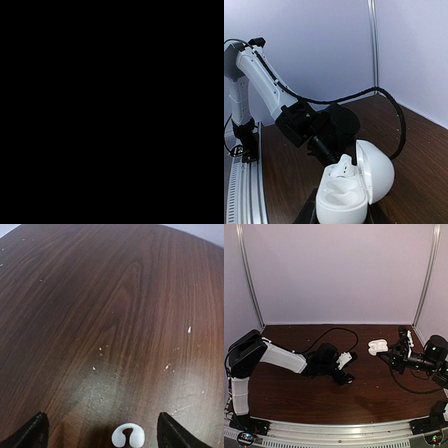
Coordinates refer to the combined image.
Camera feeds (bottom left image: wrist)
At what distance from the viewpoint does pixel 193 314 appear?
0.638ft

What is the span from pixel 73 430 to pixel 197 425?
0.398 ft

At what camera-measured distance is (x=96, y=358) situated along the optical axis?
15.8 centimetres

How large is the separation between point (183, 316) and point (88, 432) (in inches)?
6.78

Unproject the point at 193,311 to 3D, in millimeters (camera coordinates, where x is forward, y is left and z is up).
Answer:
(197, -113, 33)

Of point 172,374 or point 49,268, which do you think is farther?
point 49,268

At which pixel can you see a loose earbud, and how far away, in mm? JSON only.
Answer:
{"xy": [128, 434], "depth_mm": 120}

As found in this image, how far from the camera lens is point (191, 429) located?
12.3cm

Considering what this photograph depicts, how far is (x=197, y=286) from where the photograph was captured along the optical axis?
0.739 ft

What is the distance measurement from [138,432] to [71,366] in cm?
9.0

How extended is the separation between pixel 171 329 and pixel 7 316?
0.704 ft

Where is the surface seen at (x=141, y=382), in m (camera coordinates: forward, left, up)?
(0.147, -0.029, -0.045)

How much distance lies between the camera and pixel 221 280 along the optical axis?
24.5 cm

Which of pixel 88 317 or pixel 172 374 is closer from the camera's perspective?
pixel 172 374

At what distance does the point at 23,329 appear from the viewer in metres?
0.171

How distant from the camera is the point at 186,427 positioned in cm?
12.5

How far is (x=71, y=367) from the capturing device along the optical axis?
0.496ft

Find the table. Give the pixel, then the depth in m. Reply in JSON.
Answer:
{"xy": [87, 318], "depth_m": 0.182}

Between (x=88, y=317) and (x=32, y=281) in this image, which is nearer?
(x=88, y=317)
